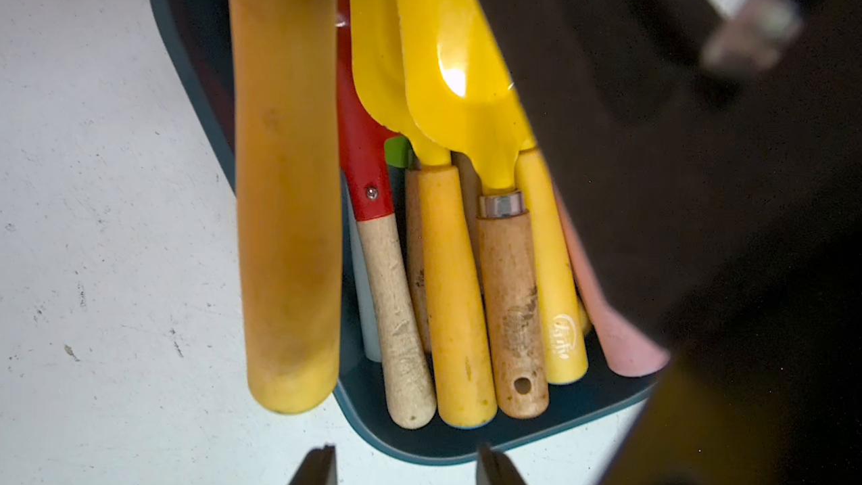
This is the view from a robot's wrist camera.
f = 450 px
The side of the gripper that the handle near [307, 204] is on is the left.
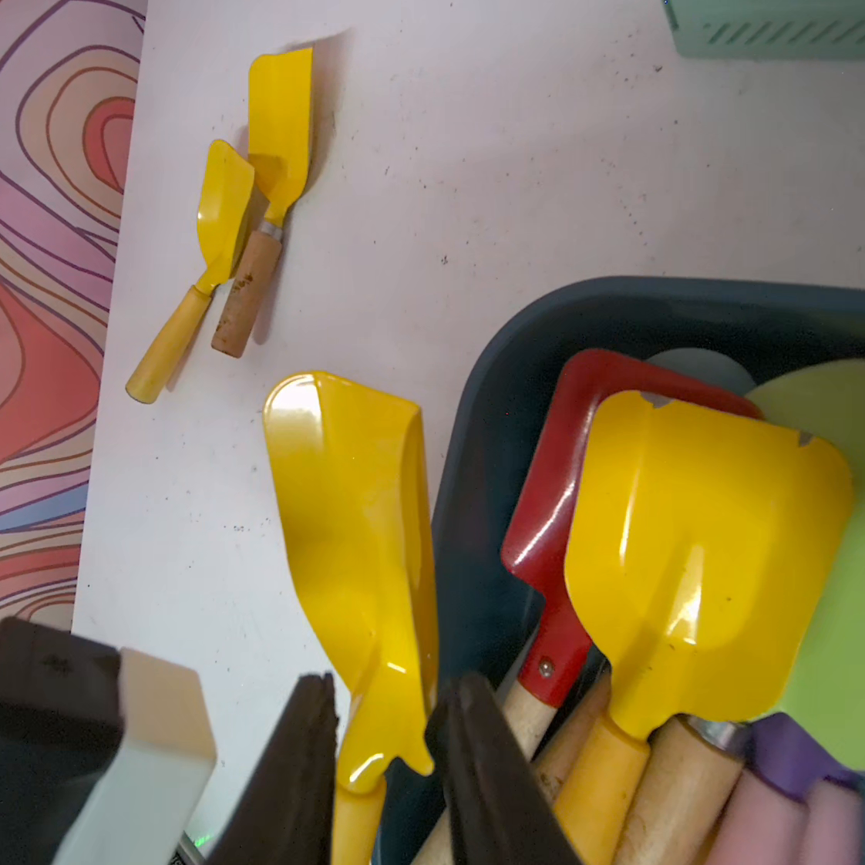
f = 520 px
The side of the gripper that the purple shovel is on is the right.
